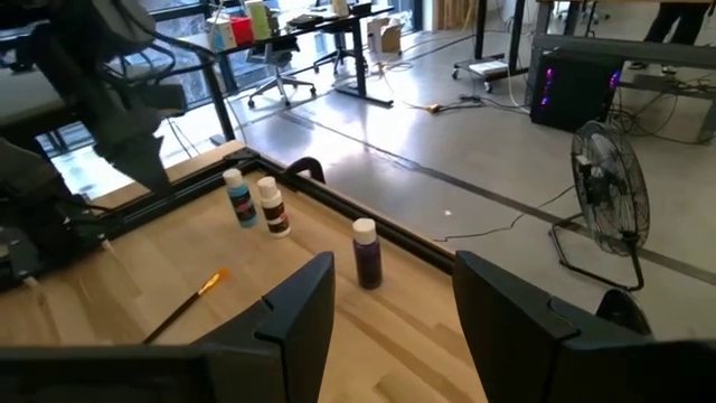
**Moving forward 20 inches along where it's aimed, does the hand stay short of the purple bottle? (yes/no)**
no

